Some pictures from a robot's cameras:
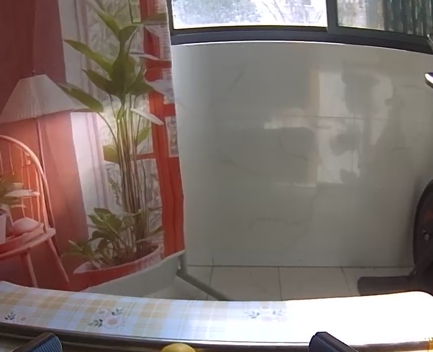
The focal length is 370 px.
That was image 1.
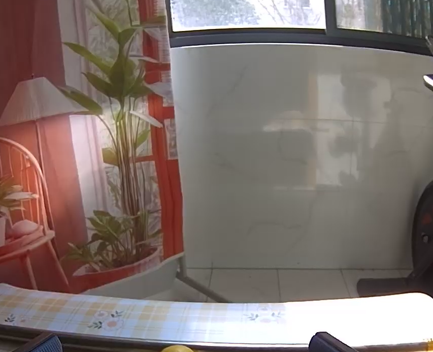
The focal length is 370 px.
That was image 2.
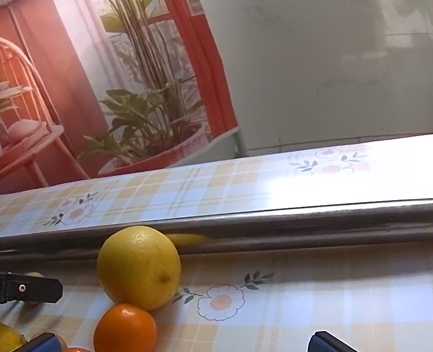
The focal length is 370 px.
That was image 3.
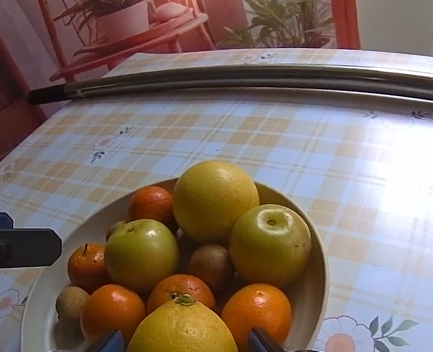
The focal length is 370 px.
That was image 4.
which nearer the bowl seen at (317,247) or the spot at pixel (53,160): The bowl seen at (317,247).
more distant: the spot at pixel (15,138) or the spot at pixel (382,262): The spot at pixel (15,138).
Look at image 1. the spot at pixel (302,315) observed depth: 2 ft.
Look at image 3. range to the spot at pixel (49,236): 1 ft.
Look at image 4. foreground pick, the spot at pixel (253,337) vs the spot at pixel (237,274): The spot at pixel (253,337).
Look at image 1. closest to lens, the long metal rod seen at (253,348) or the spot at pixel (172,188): The long metal rod seen at (253,348).
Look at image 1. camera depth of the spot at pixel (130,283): 4 ft.
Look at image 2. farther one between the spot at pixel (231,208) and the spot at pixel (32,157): The spot at pixel (231,208).
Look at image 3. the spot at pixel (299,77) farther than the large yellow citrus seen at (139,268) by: 3 ft.
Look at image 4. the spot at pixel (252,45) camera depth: 4 ft.
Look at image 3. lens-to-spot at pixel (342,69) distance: 4 ft.
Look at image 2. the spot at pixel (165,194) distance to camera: 4 ft.
